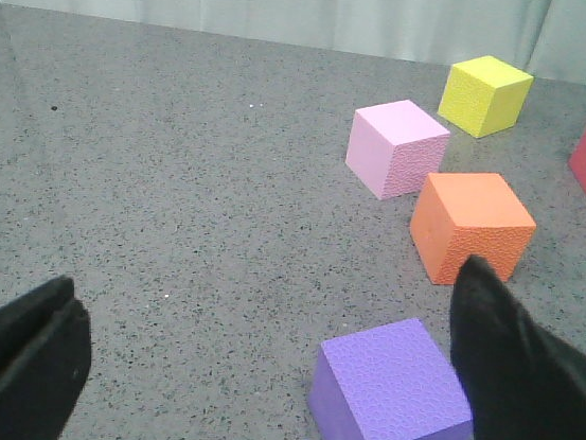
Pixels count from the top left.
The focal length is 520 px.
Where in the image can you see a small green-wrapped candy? The camera can't see the small green-wrapped candy from here.
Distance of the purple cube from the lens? 9.9 inches
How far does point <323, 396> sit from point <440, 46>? 21.8 inches
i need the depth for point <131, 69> 24.1 inches
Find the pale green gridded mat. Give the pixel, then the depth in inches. The camera can't see the pale green gridded mat from here.
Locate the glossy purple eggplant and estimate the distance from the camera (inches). I can't see the glossy purple eggplant here.
